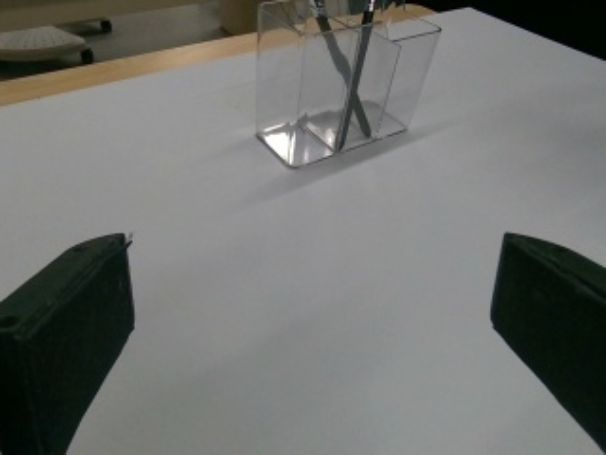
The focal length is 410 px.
I need to know which of the point at (241, 181) and the point at (317, 266) is farther from the camera.

the point at (241, 181)

Depth to the point at (302, 38), please.

0.243 m

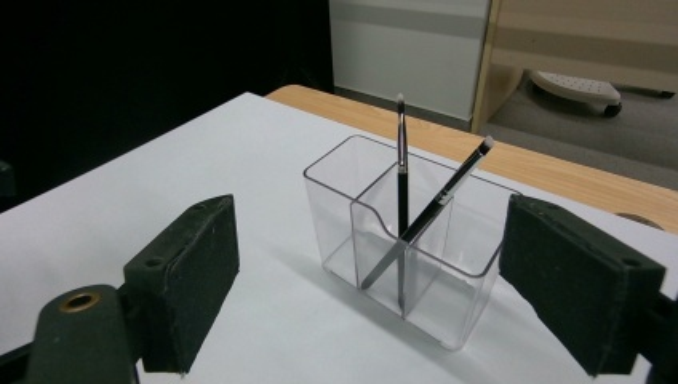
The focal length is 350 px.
I need to know which of the point at (458, 53) and the point at (235, 143) is farther from the camera.

the point at (458, 53)

Depth to the point at (597, 42), please.

1.104 m

